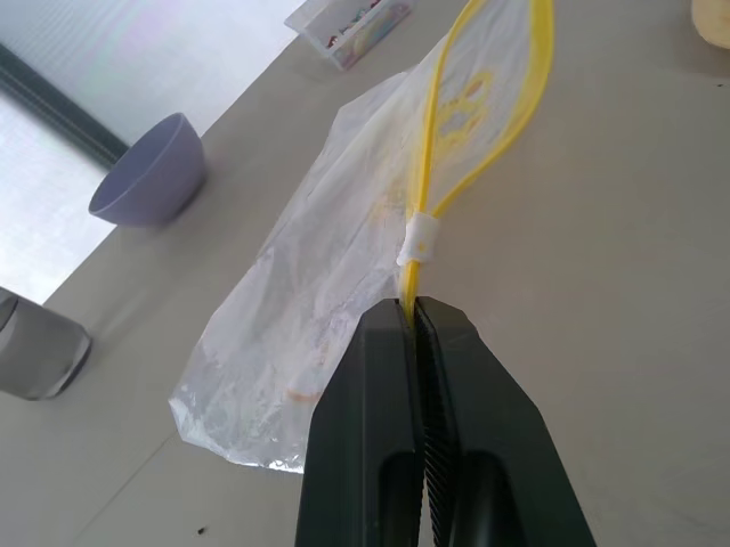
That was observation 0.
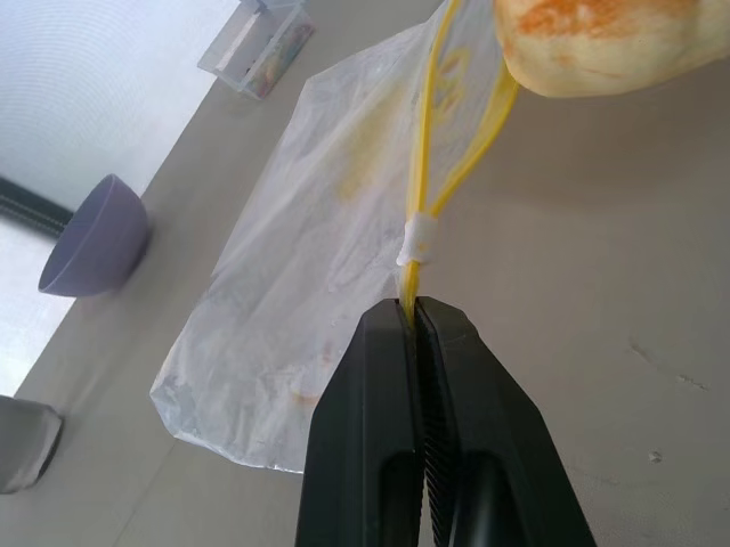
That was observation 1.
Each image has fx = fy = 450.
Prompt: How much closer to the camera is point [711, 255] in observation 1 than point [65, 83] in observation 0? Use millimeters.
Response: 569 mm.

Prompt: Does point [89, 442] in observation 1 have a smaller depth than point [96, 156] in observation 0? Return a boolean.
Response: True

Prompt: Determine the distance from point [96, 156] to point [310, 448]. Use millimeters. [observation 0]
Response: 844 mm.

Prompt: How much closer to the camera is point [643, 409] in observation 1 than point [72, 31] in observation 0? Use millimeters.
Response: 554 mm.

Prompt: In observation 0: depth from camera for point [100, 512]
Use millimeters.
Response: 281 mm.

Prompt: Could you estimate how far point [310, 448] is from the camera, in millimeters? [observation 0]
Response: 63 mm.

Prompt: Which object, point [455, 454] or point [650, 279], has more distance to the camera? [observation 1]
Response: Point [650, 279].

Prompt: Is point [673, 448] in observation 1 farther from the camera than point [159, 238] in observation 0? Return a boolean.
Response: False

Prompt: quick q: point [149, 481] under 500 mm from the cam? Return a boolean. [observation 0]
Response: True

